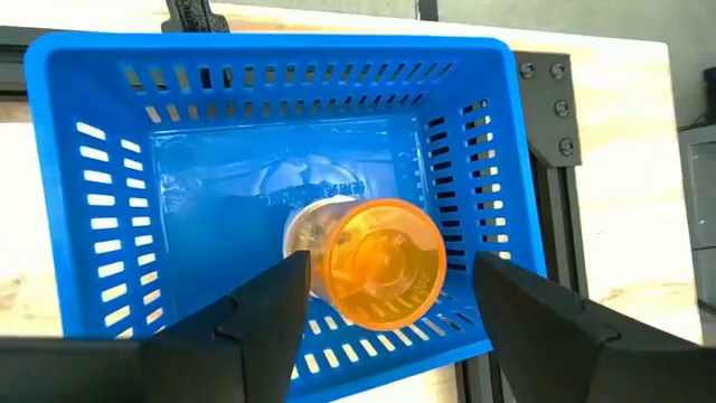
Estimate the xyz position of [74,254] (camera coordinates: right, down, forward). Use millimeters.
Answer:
(-74, 13, 94)

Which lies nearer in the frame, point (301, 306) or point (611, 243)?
point (301, 306)

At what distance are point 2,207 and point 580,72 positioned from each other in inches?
11.84

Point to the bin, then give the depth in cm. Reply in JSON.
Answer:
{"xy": [284, 168], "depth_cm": 16.5}

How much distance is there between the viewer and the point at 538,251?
0.138 metres

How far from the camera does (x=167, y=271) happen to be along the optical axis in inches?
5.82

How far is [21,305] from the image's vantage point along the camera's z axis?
13.6 cm

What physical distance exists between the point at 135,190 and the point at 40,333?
0.067m

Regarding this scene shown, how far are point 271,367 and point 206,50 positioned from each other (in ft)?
0.294

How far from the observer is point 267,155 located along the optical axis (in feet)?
0.535

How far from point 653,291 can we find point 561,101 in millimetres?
145

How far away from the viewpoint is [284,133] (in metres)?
0.166

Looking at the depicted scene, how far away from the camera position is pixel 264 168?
162 mm

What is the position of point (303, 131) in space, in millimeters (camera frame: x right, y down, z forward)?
(-25, -33, 168)

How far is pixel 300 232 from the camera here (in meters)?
0.140

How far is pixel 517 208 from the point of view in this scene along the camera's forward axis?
0.143m

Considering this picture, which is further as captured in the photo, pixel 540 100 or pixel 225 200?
pixel 540 100

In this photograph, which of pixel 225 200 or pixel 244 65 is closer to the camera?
pixel 244 65
